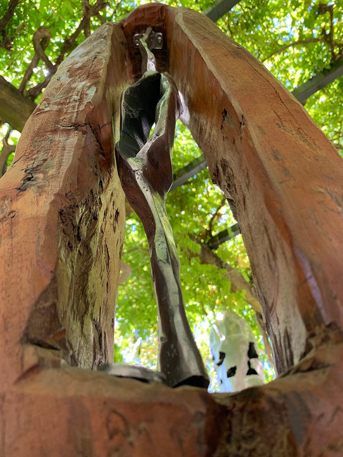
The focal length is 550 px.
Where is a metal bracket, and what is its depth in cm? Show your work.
Pixel: (151, 40)
Endpoints: (133, 39), (163, 40)
Size in pixels = sqrt((163 - 133)**2 + (40 - 39)**2) = 30 px
Physical size ~ 8.9 cm
Distance from the camera = focal length * physical size / size in pixels = 550 * 8.9 / 30 = 163.2 cm
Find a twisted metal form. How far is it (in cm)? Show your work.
Pixel: (151, 209)
Endpoints: (149, 28), (179, 382)
Size in pixels = sqrt((179 - 149)**2 + (382 - 28)**2) = 355 px
Physical size ~ 76.7 cm
Distance from the camera = focal length * physical size / size in pixels = 550 * 76.7 / 355 = 118.8 cm
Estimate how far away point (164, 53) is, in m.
1.687
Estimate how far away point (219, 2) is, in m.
2.339
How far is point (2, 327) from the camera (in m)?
0.938
